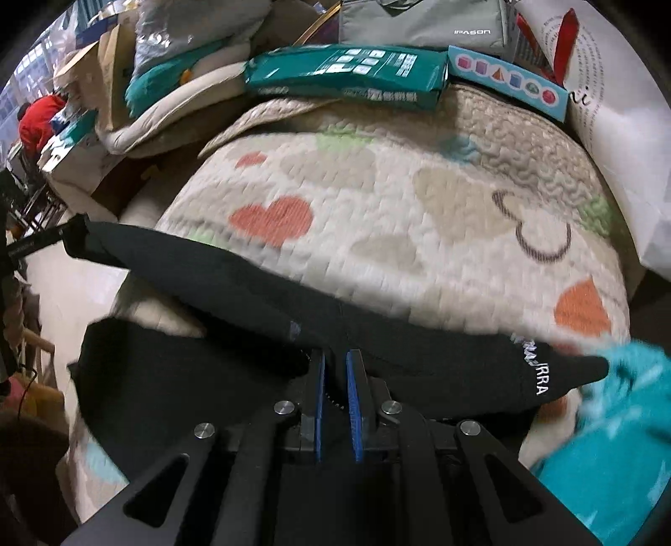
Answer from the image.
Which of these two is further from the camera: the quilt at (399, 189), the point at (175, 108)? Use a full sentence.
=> Comparing the quilt at (399, 189) with the point at (175, 108), the object at greater depth is the point at (175, 108).
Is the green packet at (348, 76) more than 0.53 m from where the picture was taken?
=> No
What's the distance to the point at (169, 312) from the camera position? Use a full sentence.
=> The camera sees the point at (169, 312) at a depth of 0.223 m.
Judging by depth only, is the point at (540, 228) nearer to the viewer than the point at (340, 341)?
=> No
